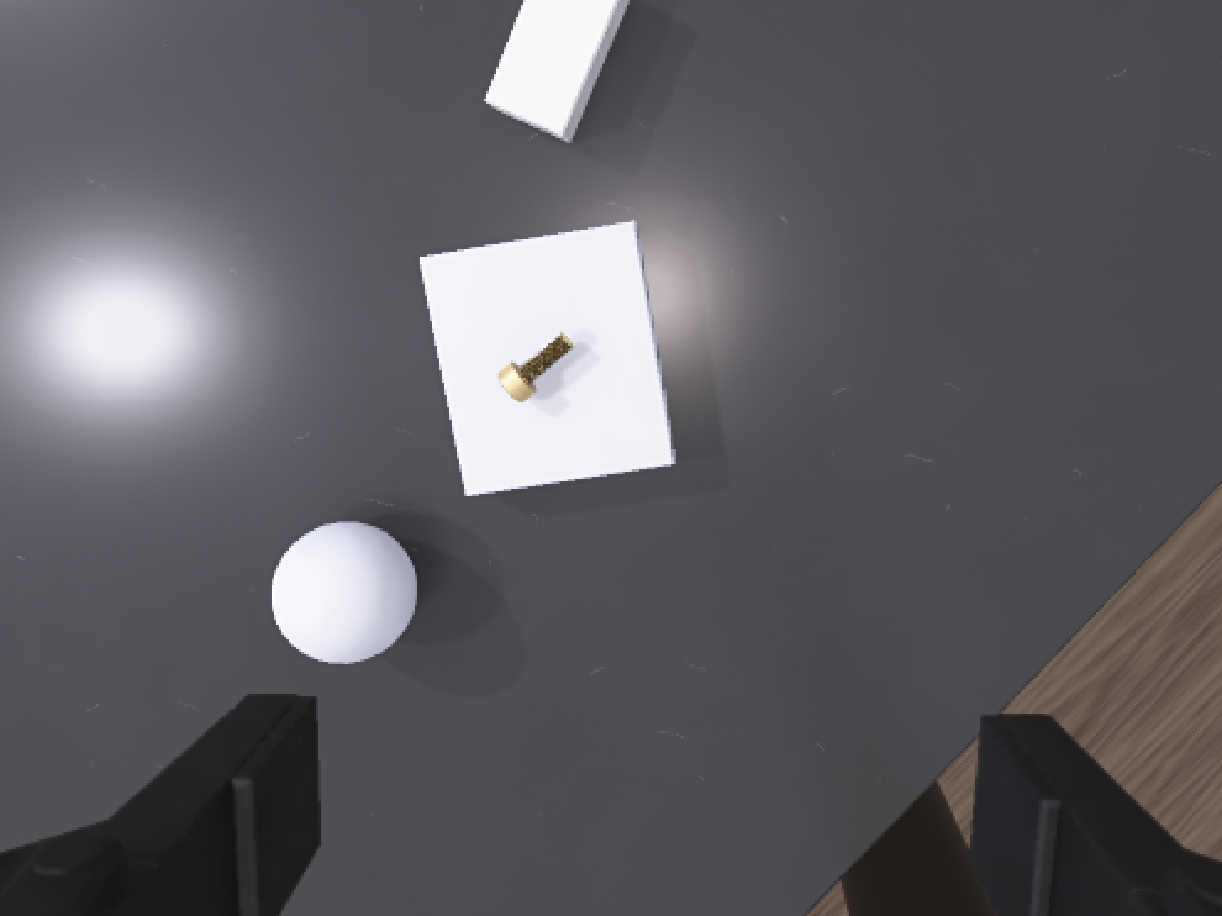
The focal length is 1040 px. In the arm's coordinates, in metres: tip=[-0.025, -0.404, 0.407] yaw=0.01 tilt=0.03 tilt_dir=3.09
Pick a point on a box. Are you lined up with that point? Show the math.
Box: at (573, 396)
Where the gripper would land: (681, 404)
Error right in the picture: about -0.043 m
Error up in the picture: about 0.005 m
Picture right, in the arm's axes = (cos(yaw), sin(yaw)) = (cos(0.01), sin(0.01)) = (1.000, 0.010)
Picture up, in the arm's axes = (-sin(yaw), cos(yaw)) = (-0.010, 1.000)
Move = error right * picture right + error up * picture up = -0.043 * (1.000, 0.010) + 0.005 * (-0.010, 1.000) = (-0.043, 0.005) m
Goal = tip + move = (-0.025, -0.404) + (-0.043, 0.005) = (-0.068, -0.399) m
Distance to move = sqrt((-0.043)^2 + 0.005^2) = 0.043 m
Lined up (within 0.02 m)? 0.043 >= 0.02, so no
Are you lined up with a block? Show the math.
Block: at (559, 43)
Where the gripper would land: (681, 404)
Error right in the picture: about -0.050 m
Error up in the picture: about 0.138 m
Picture right, in the arm's axes = (cos(yaw), sin(yaw)) = (cos(0.01), sin(0.01)) = (1.000, 0.010)
Picture up, in the arm's axes = (-sin(yaw), cos(yaw)) = (-0.010, 1.000)
Move = error right * picture right + error up * picture up = -0.050 * (1.000, 0.010) + 0.138 * (-0.010, 1.000) = (-0.051, 0.138) m
Goal = tip + move = (-0.025, -0.404) + (-0.051, 0.138) = (-0.076, -0.266) m
Distance to move = sqrt((-0.051)^2 + 0.138^2) = 0.147 m
Lined up (within 0.02 m)? 0.147 >= 0.02, so no
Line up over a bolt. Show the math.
Bolt: at (534, 369)
Where the gripper would land: (681, 404)
Error right in the picture: about -0.057 m
Error up in the picture: about 0.017 m
Picture right, in the arm's axes = (cos(yaw), sin(yaw)) = (cos(0.01), sin(0.01)) = (1.000, 0.010)
Picture up, in the arm's axes = (-sin(yaw), cos(yaw)) = (-0.010, 1.000)
Move = error right * picture right + error up * picture up = -0.057 * (1.000, 0.010) + 0.017 * (-0.010, 1.000) = (-0.057, 0.016) m
Goal = tip + move = (-0.025, -0.404) + (-0.057, 0.016) = (-0.082, -0.388) m
Distance to move = sqrt((-0.057)^2 + 0.016^2) = 0.059 m
Lined up before the move (within 0.02 m)? 0.059 >= 0.02, so no
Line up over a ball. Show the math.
Ball: at (344, 593)
Where the gripper would land: (681, 404)
Error right in the picture: about -0.126 m
Error up in the picture: about -0.069 m
Picture right, in the arm's axes = (cos(yaw), sin(yaw)) = (cos(0.01), sin(0.01)) = (1.000, 0.010)
Picture up, in the arm's axes = (-sin(yaw), cos(yaw)) = (-0.010, 1.000)
Move = error right * picture right + error up * picture up = -0.126 * (1.000, 0.010) + (-0.069) * (-0.010, 1.000) = (-0.125, -0.070) m
Goal = tip + move = (-0.025, -0.404) + (-0.125, -0.070) = (-0.150, -0.474) m
Distance to move = sqrt((-0.125)^2 + (-0.070)^2) = 0.143 m
Lined up before the move (within 0.02 m)? 0.143 >= 0.02, so no
